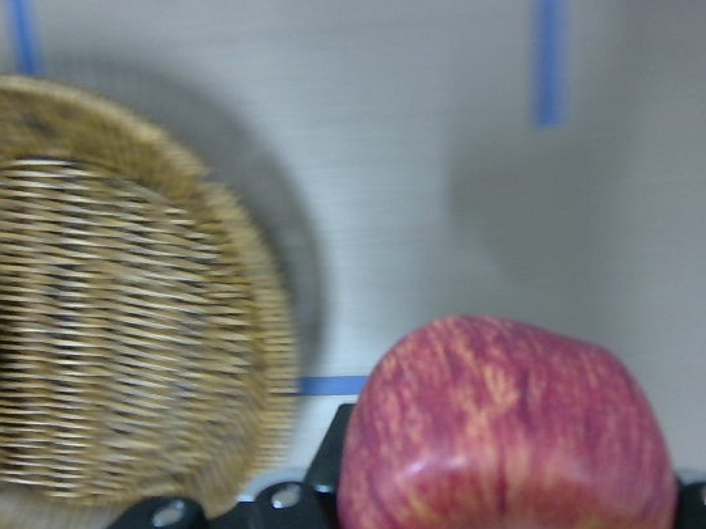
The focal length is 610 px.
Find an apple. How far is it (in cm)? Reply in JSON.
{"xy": [502, 434], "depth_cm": 10.7}
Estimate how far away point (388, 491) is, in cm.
10.5
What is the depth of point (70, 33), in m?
0.28
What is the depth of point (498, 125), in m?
0.28
